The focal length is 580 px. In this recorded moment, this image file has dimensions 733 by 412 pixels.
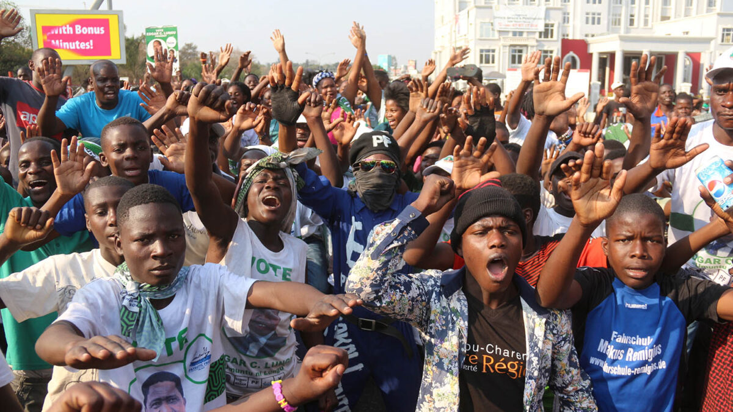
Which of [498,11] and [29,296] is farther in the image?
[498,11]

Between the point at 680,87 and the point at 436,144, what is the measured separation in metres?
58.5

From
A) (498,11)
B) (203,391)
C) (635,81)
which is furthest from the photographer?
(498,11)

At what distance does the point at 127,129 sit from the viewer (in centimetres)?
336

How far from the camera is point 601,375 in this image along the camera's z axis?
2.52 m

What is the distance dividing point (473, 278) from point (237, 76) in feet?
20.5

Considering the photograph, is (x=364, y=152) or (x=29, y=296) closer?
(x=29, y=296)

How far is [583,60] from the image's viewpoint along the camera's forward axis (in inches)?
2825

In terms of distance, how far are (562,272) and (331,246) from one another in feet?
6.53

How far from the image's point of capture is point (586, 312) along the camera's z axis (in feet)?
8.55

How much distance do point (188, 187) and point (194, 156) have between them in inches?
6.1

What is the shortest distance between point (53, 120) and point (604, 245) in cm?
444

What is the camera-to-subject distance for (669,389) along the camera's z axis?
99.7 inches

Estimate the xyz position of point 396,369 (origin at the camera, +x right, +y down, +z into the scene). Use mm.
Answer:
(171, 927, 3268)

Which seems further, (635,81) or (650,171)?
(635,81)

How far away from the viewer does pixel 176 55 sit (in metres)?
11.5

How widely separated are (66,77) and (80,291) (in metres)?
3.41

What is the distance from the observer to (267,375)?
2.88 metres

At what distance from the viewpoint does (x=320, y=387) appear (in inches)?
75.2

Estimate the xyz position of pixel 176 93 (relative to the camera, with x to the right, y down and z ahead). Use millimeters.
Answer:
(-1048, -621, 3189)

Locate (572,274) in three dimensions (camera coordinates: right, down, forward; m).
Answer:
(0.82, 0.27, 2.29)

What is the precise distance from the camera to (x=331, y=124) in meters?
4.54

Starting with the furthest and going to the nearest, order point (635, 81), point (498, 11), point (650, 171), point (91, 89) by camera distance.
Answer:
point (498, 11), point (91, 89), point (635, 81), point (650, 171)
